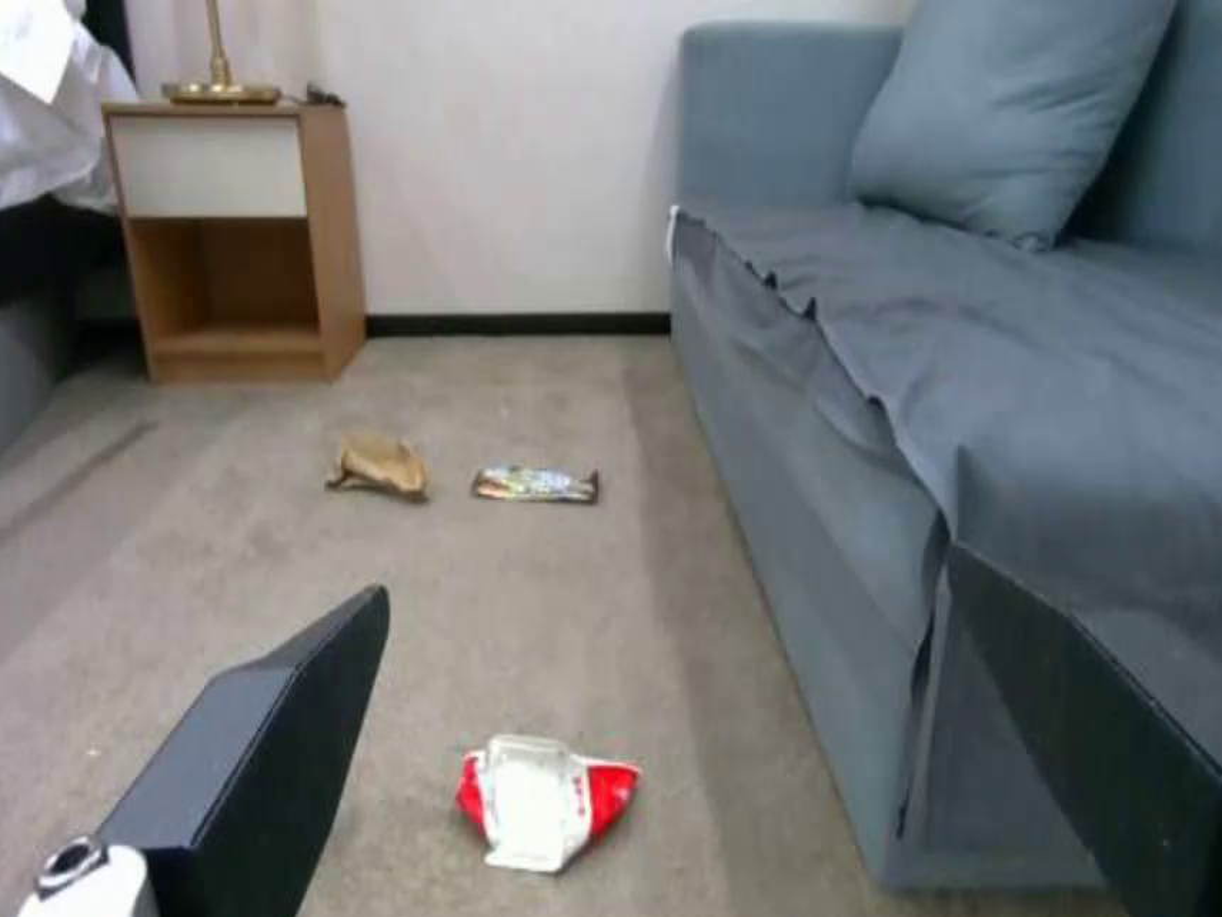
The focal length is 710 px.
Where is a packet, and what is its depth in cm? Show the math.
Position in the image: (546, 797)
Edges: (457, 788), (613, 824)
Apparent size = √((613 − 457)² + (824 − 788)²) = 160 px
Physical size ≈ 13.9 cm
Depth = focal length × physical size / apparent size = 710 × 13.9 / 160 = 61.7 cm
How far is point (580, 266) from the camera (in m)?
1.89
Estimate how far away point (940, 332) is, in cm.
63.6
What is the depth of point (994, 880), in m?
0.54
